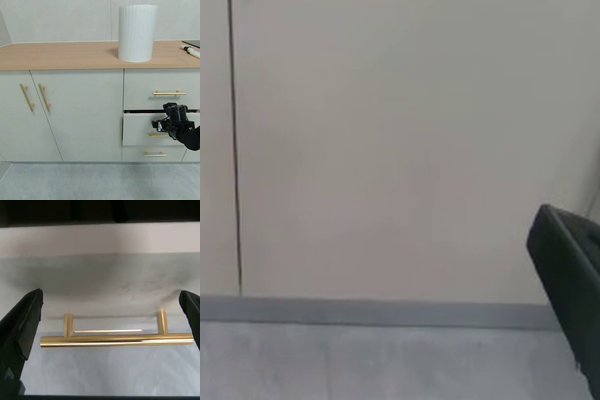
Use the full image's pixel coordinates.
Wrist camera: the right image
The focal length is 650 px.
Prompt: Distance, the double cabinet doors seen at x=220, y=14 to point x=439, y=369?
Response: 60.4 cm

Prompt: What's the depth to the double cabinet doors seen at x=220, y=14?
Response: 61.2 cm

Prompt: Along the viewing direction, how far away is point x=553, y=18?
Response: 67.3 cm

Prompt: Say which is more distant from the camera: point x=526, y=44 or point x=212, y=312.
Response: Point x=212, y=312

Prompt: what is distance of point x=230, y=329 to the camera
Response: 96.3 cm

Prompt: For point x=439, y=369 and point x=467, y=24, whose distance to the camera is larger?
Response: Point x=439, y=369

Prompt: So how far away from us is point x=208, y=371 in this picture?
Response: 90.0 cm

